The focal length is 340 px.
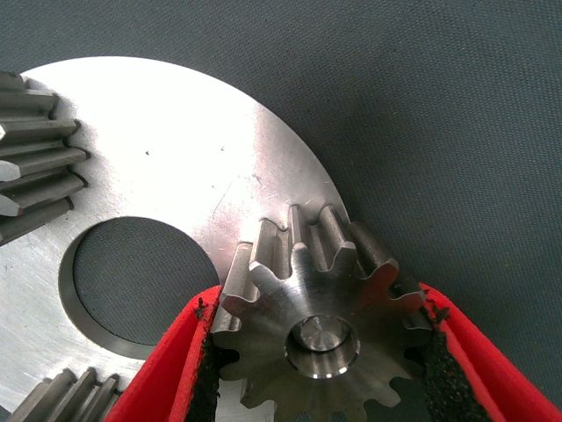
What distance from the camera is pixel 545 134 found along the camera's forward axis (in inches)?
4.14

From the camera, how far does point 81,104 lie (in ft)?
0.29

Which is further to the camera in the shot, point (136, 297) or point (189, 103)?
point (136, 297)

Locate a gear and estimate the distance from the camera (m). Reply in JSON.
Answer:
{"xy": [320, 330], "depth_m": 0.078}

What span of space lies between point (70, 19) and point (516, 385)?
134mm

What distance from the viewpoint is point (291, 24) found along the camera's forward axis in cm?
9.4

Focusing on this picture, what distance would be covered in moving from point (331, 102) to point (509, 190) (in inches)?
2.60

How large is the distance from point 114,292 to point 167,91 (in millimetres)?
70

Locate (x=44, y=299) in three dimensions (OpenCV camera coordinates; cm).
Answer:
(-7.8, 3.0, 10.7)

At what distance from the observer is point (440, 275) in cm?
11.6

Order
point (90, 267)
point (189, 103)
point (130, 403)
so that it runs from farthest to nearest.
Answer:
point (90, 267), point (189, 103), point (130, 403)

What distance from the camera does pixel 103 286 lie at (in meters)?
0.11

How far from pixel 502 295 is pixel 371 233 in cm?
7.0

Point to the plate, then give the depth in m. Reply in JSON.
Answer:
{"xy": [176, 168], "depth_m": 0.095}

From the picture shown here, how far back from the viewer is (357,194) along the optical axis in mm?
106

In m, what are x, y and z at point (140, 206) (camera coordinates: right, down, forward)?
(-0.043, 0.000, 0.098)

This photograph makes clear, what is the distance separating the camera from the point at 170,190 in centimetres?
9.7

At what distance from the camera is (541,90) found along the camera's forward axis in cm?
10.1

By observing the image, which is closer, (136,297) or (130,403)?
(130,403)
